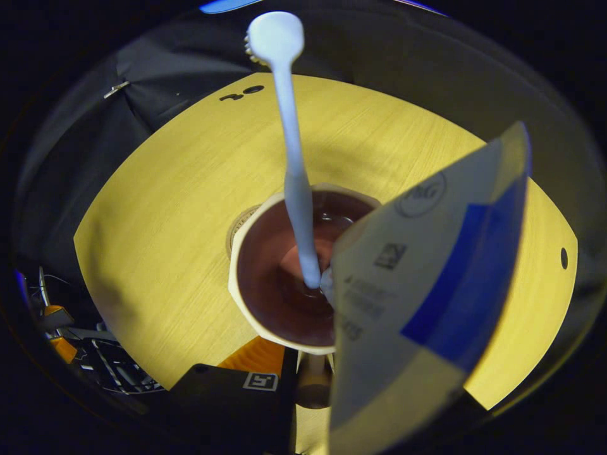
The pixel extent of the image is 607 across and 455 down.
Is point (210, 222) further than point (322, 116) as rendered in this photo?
No

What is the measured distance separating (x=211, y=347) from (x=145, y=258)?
166 millimetres

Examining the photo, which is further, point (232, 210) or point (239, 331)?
point (232, 210)

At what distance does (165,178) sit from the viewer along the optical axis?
0.279m

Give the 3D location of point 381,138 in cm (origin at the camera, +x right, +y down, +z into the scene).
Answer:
(11.6, -15.4, 26.4)

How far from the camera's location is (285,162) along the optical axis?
0.255 meters

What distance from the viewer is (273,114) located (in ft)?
1.033

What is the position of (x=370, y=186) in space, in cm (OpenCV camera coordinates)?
(7.9, -5.5, 22.8)

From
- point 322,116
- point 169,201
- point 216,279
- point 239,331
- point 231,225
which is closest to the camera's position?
point 239,331

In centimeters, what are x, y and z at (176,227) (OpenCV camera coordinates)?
(-16.9, -0.1, 23.2)

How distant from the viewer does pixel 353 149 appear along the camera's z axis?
0.842 feet

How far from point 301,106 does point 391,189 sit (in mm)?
251

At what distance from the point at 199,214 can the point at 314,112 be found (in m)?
0.266

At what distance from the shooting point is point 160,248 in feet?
0.731

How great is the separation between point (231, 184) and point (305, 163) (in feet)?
0.335

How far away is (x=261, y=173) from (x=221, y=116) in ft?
0.762

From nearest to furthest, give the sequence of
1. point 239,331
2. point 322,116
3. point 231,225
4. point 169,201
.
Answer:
1. point 239,331
2. point 231,225
3. point 169,201
4. point 322,116

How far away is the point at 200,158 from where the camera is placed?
0.285 metres

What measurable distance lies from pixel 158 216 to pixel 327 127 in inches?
11.78

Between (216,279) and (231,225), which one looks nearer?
(216,279)

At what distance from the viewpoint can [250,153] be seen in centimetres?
27.1

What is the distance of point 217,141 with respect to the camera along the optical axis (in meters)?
0.298

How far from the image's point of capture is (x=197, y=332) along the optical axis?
6.84 inches
